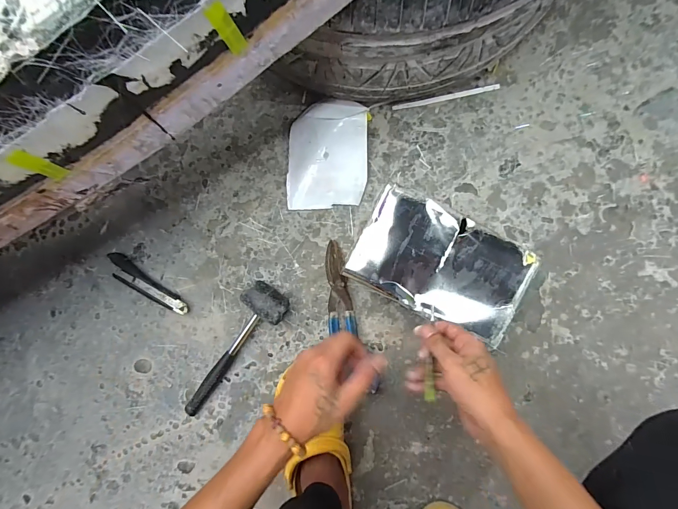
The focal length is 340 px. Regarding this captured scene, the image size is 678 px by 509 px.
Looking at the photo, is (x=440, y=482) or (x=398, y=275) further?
(x=440, y=482)

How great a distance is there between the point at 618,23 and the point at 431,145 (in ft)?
1.256

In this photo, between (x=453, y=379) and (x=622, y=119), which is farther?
(x=622, y=119)

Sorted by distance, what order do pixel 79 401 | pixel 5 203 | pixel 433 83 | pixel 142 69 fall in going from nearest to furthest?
pixel 142 69 → pixel 5 203 → pixel 433 83 → pixel 79 401

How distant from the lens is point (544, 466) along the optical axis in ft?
0.960

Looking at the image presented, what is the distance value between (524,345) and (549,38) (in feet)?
1.742

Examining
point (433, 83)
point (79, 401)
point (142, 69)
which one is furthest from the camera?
point (79, 401)

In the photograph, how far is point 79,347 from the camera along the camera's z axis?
0.604m

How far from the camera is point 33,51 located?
285 mm

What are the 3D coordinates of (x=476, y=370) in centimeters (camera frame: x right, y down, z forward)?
(14.3, 12.0, 35.2)

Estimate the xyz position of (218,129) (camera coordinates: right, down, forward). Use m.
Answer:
(-0.219, -0.228, 0.617)

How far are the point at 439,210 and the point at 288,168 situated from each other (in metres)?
0.275

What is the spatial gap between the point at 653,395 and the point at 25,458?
3.510 ft

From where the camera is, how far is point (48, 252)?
620 mm

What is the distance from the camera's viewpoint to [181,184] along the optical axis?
0.613 m

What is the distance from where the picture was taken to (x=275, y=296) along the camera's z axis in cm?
54.9

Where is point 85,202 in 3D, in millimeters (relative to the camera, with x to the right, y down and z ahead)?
(-312, -64, 416)

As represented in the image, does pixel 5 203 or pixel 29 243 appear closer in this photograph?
pixel 5 203

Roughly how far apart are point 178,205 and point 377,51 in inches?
16.54

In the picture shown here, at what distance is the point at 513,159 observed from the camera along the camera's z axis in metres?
0.583

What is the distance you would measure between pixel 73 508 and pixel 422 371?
2.159 ft

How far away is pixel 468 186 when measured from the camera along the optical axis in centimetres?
58.4

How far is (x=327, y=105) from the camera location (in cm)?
59.3
